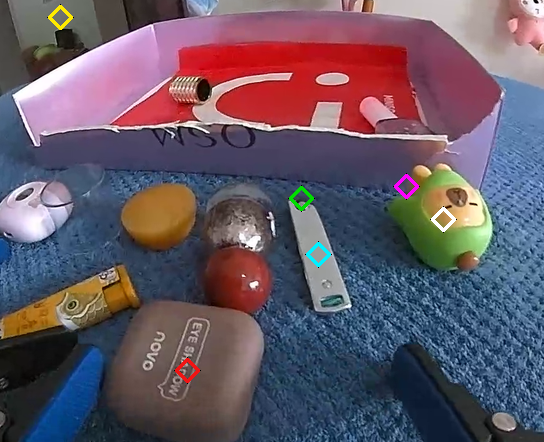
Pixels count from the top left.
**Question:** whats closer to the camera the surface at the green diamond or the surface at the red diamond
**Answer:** The surface at the red diamond, I think.

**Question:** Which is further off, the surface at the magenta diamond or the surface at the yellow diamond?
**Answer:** Farther: the surface at the yellow diamond

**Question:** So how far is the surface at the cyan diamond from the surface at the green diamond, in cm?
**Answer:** About 4.8cm apart.

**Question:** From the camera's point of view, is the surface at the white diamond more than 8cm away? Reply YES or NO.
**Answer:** YES

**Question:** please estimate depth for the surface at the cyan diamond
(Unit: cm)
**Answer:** Roughly 14.8cm from the viewpoint.

